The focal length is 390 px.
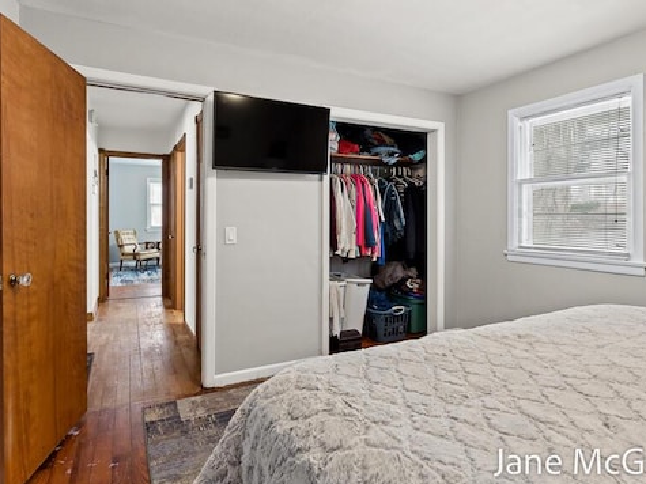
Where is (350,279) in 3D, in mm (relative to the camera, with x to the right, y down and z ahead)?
(255, 351, 3711)

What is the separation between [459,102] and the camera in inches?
147

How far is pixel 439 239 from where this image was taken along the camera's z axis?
12.2 ft

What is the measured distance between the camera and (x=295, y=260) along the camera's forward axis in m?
2.99

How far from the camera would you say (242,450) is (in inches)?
46.3

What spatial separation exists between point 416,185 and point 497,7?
2.01 metres

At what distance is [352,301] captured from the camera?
11.8 feet

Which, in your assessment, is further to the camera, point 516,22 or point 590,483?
point 516,22

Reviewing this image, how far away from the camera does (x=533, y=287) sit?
10.3ft

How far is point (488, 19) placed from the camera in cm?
229

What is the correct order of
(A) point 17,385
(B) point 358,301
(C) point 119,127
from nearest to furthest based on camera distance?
(A) point 17,385 < (B) point 358,301 < (C) point 119,127

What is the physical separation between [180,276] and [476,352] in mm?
4189

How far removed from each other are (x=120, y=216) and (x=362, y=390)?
374 inches

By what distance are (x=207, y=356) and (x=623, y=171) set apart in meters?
3.06

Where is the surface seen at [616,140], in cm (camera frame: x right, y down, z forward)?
(198, -69, 264)

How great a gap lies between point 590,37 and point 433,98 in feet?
4.29

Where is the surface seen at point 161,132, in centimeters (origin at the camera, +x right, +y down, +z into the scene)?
(-235, -159, 553)

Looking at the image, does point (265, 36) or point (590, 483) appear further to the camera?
point (265, 36)

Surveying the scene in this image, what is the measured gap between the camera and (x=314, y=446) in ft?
2.85

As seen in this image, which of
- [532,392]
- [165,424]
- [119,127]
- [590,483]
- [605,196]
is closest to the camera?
[590,483]

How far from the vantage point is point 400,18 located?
228 cm

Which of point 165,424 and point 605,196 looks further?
point 605,196

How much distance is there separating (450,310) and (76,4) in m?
3.71
